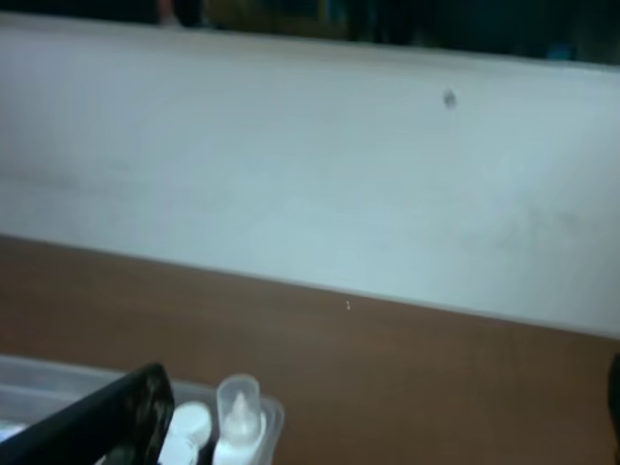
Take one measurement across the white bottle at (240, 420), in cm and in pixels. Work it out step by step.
Real span ≈ 3.4 cm
Opposite edges: (219, 419), (264, 422)
Span in pixels = √((264 - 219)² + (422 - 419)²) = 45 px
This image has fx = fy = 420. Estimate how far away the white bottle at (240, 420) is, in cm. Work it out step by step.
Distance = focal length · real span / span in pixels = 420 · 3.4 / 45 = 31.7 cm
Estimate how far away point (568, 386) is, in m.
0.558
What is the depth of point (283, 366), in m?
0.541
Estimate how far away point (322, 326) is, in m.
0.628
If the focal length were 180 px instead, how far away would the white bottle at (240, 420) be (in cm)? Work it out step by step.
Distance = focal length · real span / span in pixels = 180 · 3.4 / 45 = 13.6 cm
